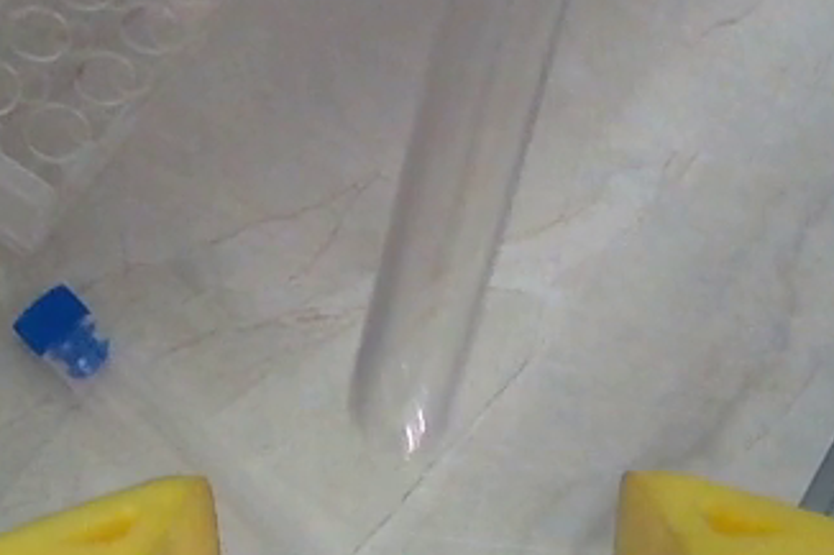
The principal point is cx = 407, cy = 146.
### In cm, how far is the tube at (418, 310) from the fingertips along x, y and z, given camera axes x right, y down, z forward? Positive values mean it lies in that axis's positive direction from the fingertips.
0.2, 1.1, 19.0

